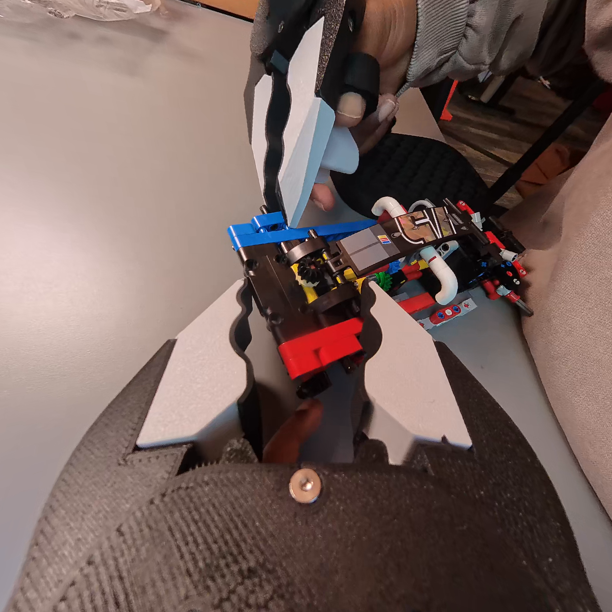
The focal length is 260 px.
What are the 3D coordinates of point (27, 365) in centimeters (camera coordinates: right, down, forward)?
(-13.9, 3.0, 13.2)

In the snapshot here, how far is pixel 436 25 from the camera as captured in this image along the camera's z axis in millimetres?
188

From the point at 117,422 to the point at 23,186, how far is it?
21.6cm

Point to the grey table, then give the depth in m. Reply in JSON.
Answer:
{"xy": [95, 230], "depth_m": 0.178}

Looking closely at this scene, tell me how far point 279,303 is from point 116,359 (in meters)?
0.096

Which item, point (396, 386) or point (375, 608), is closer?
point (375, 608)

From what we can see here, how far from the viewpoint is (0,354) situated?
0.132 m

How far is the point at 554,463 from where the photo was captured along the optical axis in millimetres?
170

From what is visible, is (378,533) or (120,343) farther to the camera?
(120,343)

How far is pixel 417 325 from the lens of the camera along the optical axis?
3.87 inches

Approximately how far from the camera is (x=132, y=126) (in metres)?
0.235

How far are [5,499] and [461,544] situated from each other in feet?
0.548

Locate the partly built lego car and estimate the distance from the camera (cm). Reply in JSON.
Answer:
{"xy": [316, 274], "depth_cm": 13.0}

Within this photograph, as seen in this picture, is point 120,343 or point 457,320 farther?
point 457,320

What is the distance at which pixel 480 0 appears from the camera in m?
0.187

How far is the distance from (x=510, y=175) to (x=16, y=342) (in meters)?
0.827

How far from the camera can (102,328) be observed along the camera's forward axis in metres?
0.149

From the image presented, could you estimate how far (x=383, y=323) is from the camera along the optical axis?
0.326 feet

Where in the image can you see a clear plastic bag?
(78, 6)

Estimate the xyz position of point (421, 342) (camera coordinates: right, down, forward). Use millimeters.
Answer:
(40, 13, 91)

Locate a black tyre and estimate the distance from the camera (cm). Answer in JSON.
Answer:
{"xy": [411, 175], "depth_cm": 26.5}
